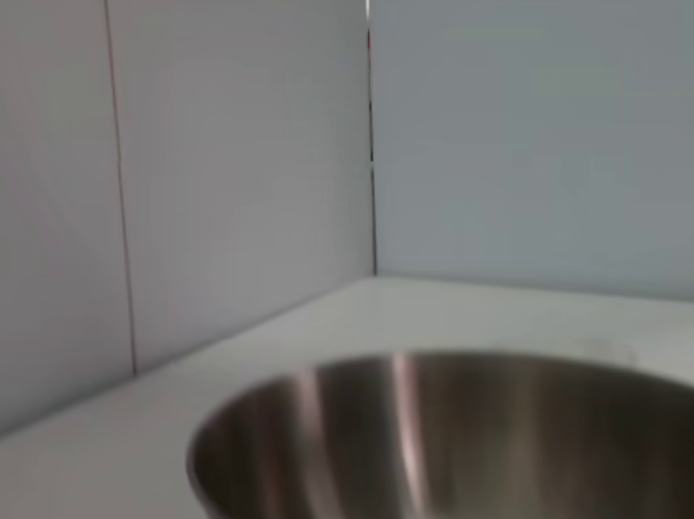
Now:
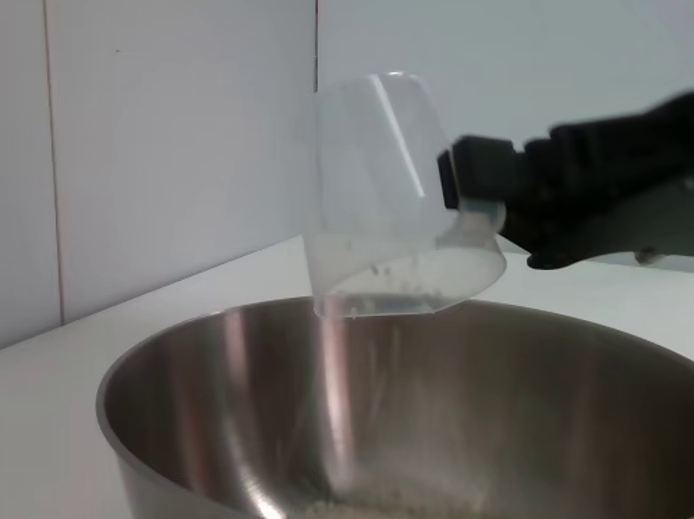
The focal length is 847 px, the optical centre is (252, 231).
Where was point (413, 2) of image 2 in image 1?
[467, 46]
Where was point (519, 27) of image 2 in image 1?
[575, 67]
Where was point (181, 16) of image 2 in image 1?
[242, 72]
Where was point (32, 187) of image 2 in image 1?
[106, 244]
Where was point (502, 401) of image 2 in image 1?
[578, 455]
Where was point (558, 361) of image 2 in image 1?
[632, 415]
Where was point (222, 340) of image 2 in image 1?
[297, 399]
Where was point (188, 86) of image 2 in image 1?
[250, 139]
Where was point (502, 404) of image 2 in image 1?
[578, 458]
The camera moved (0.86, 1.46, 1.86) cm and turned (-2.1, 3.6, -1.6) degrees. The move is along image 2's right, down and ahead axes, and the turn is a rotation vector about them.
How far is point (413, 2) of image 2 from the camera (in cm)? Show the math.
Same point in image 1: (467, 46)
Lens distortion: small
Without the rotation = (467, 46) rotated by (2.1, -3.6, 1.6) degrees = (418, 21)
Parallax in y = 21 - 2 = 19 px
Pixels from centre = 21 - 231 = -210 px
Depth = (focal length · move down - pixels from centre · move ahead) / parallax = (847 · 1.46 - (-210) · 1.86) / 19 = (1236.62 - (-390.6)) / 19 = 1627.22 / 19 = 85.6 cm
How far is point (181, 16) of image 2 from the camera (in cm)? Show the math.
Same point in image 1: (242, 72)
Lens distortion: small
Without the rotation = (242, 72) rotated by (2.1, -3.6, 1.6) degrees = (193, 38)
Parallax in y = 38 - 16 = 22 px
Pixels from centre = 38 - 231 = -193 px
Depth = (focal length · move down - pixels from centre · move ahead) / parallax = (847 · 1.46 - (-193) · 1.86) / 22 = (1236.62 - (-358.98)) / 22 = 1595.6 / 22 = 72.5 cm
